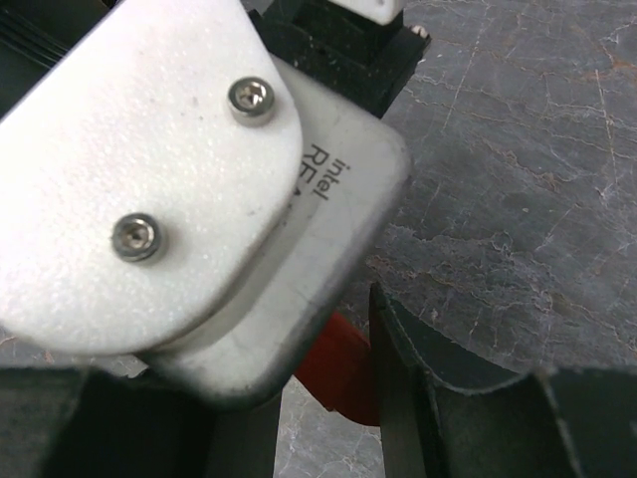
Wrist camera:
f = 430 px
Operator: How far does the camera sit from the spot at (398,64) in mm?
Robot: 62 millimeters
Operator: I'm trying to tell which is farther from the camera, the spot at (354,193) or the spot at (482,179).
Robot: the spot at (482,179)
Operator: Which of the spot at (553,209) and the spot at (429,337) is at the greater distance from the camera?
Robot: the spot at (553,209)
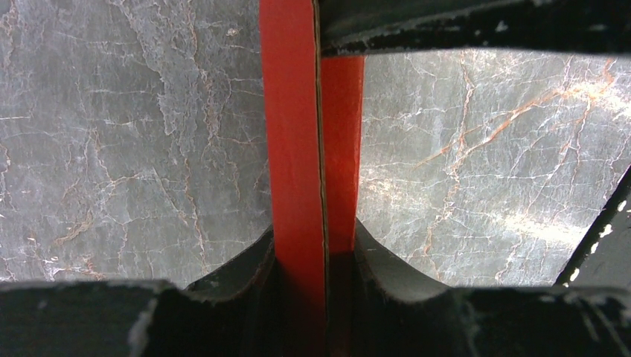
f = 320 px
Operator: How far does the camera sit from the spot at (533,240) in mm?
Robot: 193 millimeters
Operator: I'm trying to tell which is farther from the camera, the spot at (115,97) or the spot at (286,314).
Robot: the spot at (115,97)
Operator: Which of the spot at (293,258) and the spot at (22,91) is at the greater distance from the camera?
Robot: the spot at (22,91)
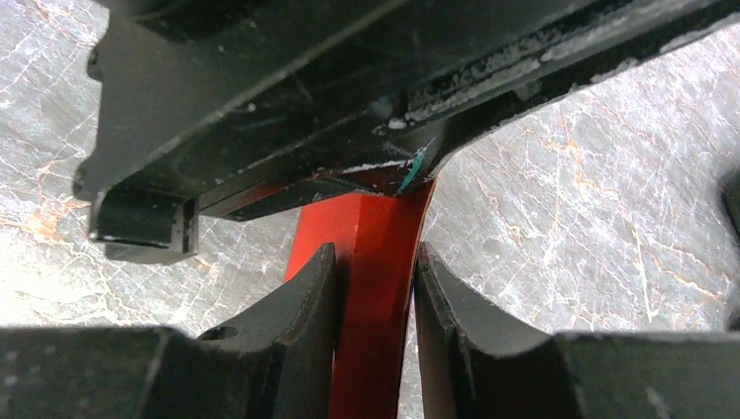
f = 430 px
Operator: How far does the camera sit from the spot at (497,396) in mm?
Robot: 47 millimeters
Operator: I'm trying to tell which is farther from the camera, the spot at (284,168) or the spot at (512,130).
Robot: the spot at (512,130)
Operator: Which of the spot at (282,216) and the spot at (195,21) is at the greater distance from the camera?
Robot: the spot at (282,216)
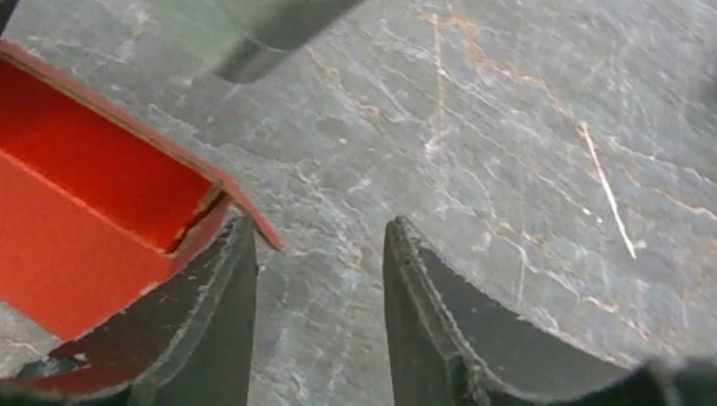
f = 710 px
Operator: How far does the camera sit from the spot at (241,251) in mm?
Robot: 122 millimeters
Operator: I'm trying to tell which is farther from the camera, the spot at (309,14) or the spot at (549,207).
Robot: the spot at (549,207)
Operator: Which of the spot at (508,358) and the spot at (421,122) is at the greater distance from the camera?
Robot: the spot at (421,122)
